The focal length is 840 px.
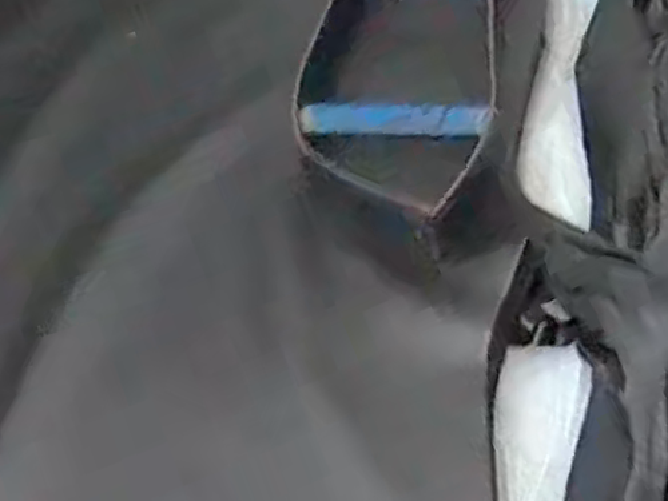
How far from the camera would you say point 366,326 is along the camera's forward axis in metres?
0.379

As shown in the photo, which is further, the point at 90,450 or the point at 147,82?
the point at 147,82

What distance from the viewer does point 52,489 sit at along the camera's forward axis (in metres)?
0.345

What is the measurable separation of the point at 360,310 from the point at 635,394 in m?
0.124

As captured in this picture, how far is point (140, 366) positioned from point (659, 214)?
25.5 centimetres

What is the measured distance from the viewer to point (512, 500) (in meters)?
0.353

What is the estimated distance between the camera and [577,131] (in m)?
0.470

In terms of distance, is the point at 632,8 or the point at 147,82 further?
the point at 147,82

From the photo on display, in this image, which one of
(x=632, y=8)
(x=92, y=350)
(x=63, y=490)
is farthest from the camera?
(x=632, y=8)

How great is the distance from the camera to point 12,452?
1.168 ft

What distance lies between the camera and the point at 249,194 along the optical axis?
424 millimetres

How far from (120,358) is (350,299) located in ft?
0.342

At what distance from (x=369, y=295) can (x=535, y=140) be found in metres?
0.156

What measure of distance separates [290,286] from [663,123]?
22.8cm

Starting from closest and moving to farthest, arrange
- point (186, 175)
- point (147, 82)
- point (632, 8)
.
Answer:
1. point (186, 175)
2. point (632, 8)
3. point (147, 82)

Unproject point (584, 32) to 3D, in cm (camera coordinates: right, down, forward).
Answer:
(16.0, -13.9, 52.3)

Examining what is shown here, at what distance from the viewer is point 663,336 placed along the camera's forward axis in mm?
346

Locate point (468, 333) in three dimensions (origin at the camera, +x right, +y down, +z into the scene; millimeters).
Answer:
(59, 36, 367)

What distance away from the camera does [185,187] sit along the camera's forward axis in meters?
0.441

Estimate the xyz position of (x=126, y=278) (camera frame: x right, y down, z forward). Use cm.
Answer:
(-9.7, 1.3, 40.0)

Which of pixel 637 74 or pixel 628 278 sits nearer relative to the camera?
pixel 628 278

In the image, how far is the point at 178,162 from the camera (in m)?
0.477

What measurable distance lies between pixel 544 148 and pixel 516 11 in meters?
0.097
